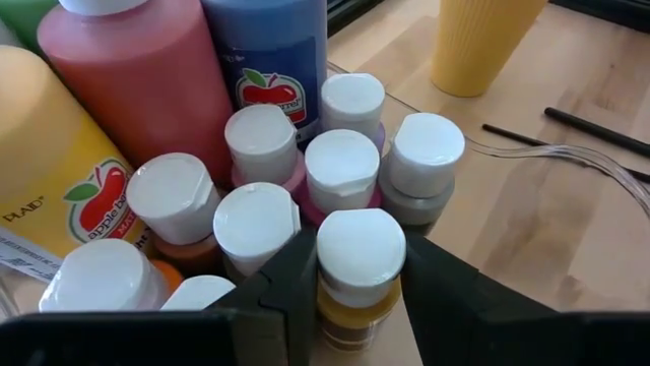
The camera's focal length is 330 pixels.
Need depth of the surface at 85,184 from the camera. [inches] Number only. 3.8
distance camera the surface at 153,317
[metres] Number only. 0.035
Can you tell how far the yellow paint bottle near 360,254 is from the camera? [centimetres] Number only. 9.3
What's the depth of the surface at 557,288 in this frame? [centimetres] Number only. 19.4
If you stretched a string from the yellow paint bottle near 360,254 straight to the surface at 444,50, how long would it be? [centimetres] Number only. 23.3
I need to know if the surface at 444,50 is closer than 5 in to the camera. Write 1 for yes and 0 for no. 0
